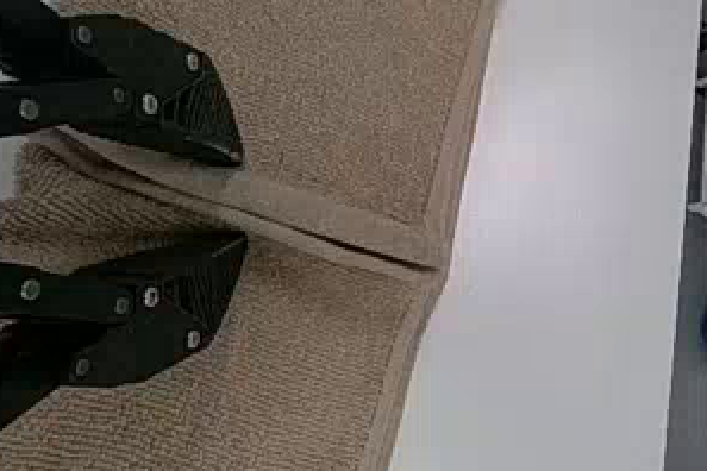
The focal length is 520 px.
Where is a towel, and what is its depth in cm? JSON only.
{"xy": [348, 67], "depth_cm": 23.6}
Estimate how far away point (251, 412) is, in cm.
18.9
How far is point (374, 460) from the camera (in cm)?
20.6
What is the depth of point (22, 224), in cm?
16.8
